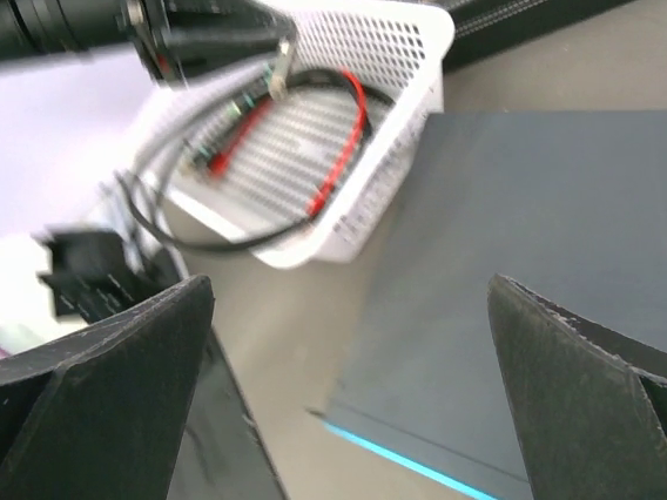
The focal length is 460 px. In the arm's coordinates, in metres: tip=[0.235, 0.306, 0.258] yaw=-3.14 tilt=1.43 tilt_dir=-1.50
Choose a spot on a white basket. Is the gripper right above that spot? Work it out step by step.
White basket: at (393, 42)
Where the gripper would land: (482, 393)
Error right in the image ≈ -0.034 m
Error up in the image ≈ 0.328 m
Image right, in the arm's axes = (cos(yaw), sin(yaw)) = (cos(-3.14), sin(-3.14)) = (-1.000, -0.002)
Image up, in the arm's axes = (-sin(yaw), cos(yaw)) = (0.002, -1.000)
Move = error right × image right + error up × image up = -0.034 × (-1.000, -0.002) + 0.328 × (0.002, -1.000) = (0.035, -0.328) m
Target = tip + move = (0.235, 0.306) + (0.035, -0.328) = (0.270, -0.022) m
Distance to move = √(0.035² + (-0.328)²) = 0.330 m
Lined up (within 0.02 m)? 0.330 ≥ 0.02, so no
